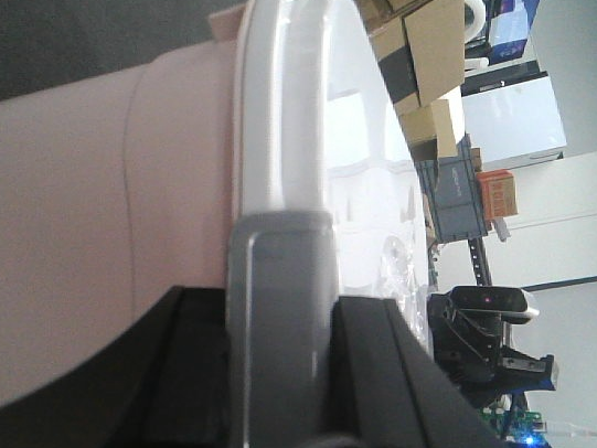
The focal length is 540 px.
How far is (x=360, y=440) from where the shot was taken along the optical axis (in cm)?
7.3

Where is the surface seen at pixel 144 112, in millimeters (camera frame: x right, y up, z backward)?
(-41, 30, -143)

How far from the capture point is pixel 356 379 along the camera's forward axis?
8.4 centimetres

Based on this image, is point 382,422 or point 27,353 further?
point 27,353

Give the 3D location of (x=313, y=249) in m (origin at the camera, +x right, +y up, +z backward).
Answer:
(0.003, -0.005, -0.102)

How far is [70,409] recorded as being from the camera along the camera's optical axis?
0.225 feet

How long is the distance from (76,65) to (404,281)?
0.26 meters

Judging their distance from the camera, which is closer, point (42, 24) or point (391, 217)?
point (391, 217)

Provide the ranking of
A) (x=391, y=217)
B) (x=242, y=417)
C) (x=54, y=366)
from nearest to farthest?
(x=242, y=417), (x=54, y=366), (x=391, y=217)

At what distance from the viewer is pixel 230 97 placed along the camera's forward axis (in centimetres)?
13.1

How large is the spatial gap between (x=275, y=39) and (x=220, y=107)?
0.02 m

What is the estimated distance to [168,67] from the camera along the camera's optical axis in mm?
148

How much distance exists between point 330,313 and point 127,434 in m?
0.04

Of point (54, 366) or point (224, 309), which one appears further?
point (54, 366)

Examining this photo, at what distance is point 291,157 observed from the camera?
112 millimetres

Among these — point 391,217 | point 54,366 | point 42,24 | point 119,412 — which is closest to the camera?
point 119,412

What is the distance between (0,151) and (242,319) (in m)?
0.10

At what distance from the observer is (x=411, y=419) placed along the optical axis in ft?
0.25

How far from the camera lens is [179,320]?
0.10 metres

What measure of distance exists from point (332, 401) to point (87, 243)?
0.08 meters

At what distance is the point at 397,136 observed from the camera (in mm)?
243

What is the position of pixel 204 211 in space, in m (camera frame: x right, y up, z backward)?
(-0.022, 0.003, -0.127)
